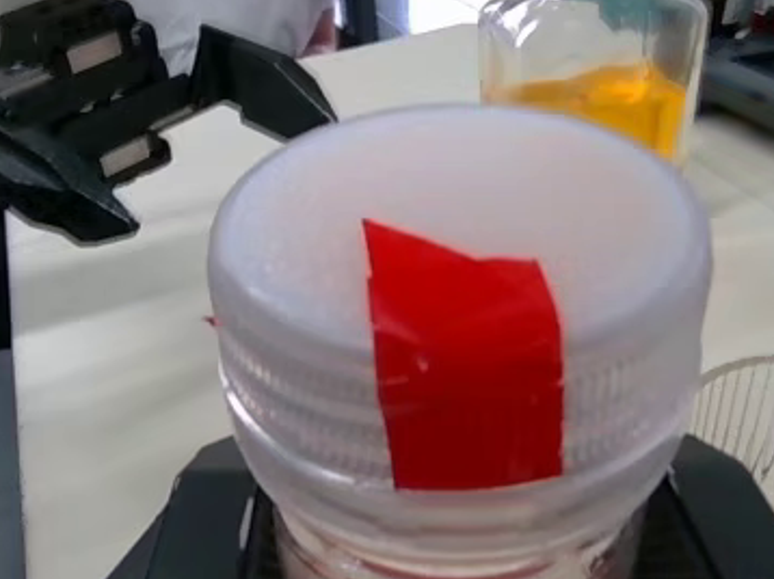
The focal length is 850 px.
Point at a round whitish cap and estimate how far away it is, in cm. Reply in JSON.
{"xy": [494, 184], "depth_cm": 7.0}
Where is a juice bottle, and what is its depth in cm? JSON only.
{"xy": [599, 46], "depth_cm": 37.4}
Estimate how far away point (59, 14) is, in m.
0.27
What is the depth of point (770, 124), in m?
0.47
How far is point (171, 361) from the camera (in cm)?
39.2
